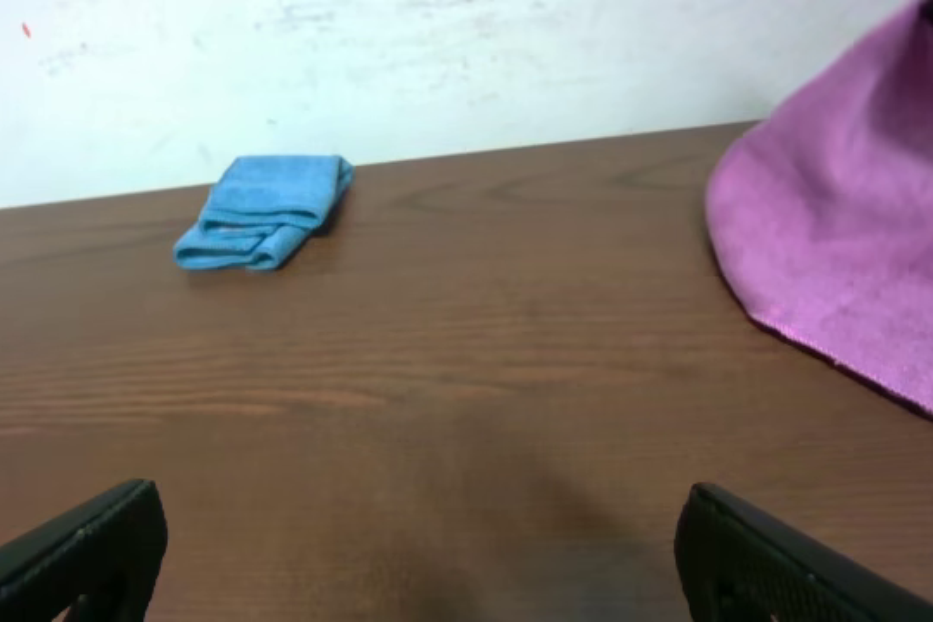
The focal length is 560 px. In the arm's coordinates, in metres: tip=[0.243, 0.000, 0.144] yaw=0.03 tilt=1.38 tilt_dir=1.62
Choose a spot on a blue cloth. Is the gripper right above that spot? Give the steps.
Blue cloth: at (275, 196)
Spot straight below the gripper: below the picture
Error right in the picture ~ -0.136 m
Error up in the picture ~ 0.392 m
Picture right, in the arm's axes = (cos(yaw), sin(yaw)) = (cos(0.03), sin(0.03)) = (1.000, 0.030)
Picture up, in the arm's axes = (-sin(yaw), cos(yaw)) = (-0.030, 1.000)
Move = error right * picture right + error up * picture up = -0.136 * (1.000, 0.030) + 0.392 * (-0.030, 1.000) = (-0.148, 0.388) m
New position = tip + move = (0.243, 0.000) + (-0.148, 0.388) = (0.095, 0.388) m
Length of the move = sqrt((-0.148)**2 + 0.388**2) = 0.415 m
Lined up (within 0.02 m)? 0.415 >= 0.02, so no
